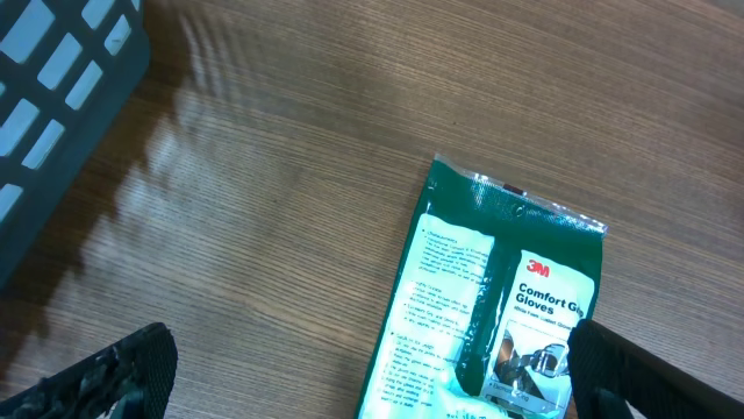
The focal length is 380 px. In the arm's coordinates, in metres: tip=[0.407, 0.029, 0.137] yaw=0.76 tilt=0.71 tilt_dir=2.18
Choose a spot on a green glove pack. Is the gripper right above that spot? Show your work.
Green glove pack: at (496, 285)
Where the gripper would land: (341, 319)
Gap right in the picture ≈ 0.096 m
Gap up in the picture ≈ 0.022 m
Picture right, in the arm's axes = (cos(yaw), sin(yaw)) = (cos(0.76), sin(0.76)) = (0.725, 0.689)
Picture up, in the arm's axes = (-sin(yaw), cos(yaw)) = (-0.689, 0.725)
Move = gap right × picture right + gap up × picture up = 0.096 × (0.725, 0.689) + 0.022 × (-0.689, 0.725) = (0.054, 0.082) m
Target = tip + move = (0.407, 0.029) + (0.054, 0.082) = (0.461, 0.111) m
Distance to move = √(0.054² + 0.082²) = 0.098 m
Lined up (within 0.02 m)? 0.098 ≥ 0.02, so no
